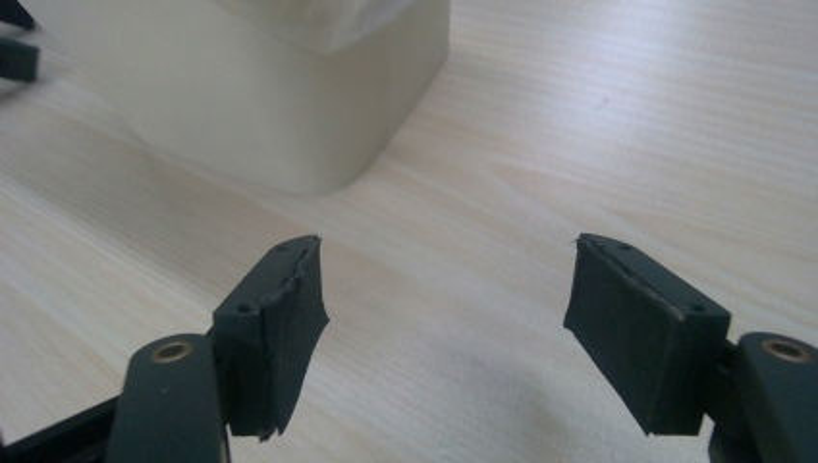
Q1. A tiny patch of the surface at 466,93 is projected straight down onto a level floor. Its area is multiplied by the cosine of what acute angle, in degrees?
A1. 0 degrees

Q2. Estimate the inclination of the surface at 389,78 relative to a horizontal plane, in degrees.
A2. 89 degrees

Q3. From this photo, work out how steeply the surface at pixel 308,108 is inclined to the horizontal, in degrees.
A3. 87 degrees

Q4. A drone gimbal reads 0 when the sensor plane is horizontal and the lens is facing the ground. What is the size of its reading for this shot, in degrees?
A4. 35 degrees

